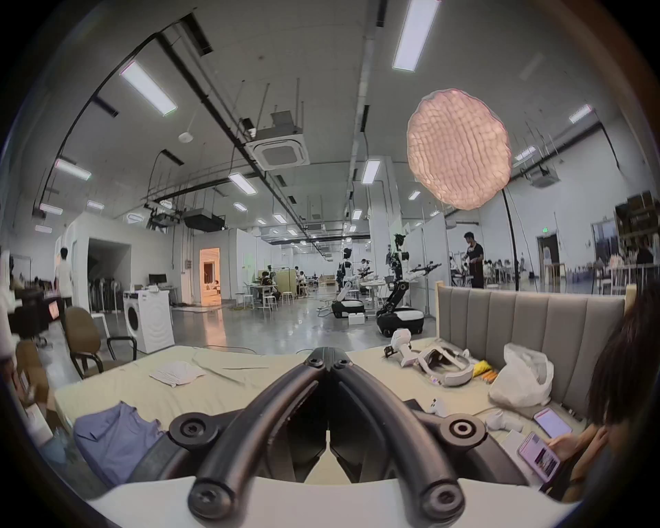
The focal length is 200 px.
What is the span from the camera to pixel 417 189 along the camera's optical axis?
742.8cm

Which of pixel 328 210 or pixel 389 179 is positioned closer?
pixel 389 179

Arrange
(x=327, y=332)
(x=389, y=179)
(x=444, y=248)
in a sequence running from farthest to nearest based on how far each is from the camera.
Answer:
(x=389, y=179), (x=327, y=332), (x=444, y=248)

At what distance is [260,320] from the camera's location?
4.32m

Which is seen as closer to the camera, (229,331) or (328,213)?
(229,331)

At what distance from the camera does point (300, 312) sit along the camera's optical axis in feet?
16.83

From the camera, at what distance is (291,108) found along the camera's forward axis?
384.5 centimetres

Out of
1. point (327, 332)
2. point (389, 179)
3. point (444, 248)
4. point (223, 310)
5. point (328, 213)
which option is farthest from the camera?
point (328, 213)

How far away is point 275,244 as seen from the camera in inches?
306.22

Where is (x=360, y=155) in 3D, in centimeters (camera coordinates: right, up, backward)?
(103.2, 377.0, -604.3)

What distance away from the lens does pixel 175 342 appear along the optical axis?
2.36m

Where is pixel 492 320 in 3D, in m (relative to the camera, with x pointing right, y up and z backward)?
(0.709, -0.247, -0.639)

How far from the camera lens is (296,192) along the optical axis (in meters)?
8.24

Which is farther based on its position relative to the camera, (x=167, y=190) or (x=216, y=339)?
(x=167, y=190)

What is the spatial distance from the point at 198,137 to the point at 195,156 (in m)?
1.01

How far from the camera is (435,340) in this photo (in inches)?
43.15

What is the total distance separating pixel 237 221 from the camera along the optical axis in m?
7.39

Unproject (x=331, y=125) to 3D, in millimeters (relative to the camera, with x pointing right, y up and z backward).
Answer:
(36, 3907, -4622)

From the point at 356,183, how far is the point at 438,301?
271.42 inches

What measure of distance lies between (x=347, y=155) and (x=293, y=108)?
2.70 m

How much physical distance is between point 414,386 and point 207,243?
26.860 ft

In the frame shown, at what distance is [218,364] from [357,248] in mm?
7369

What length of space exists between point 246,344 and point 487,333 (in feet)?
9.61
